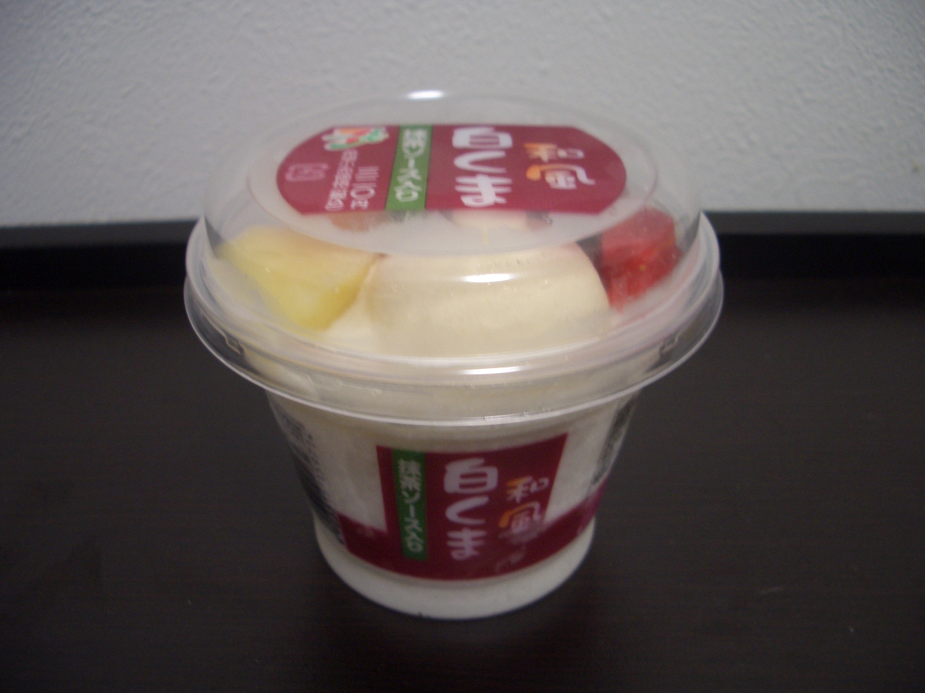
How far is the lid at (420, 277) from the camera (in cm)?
18.5
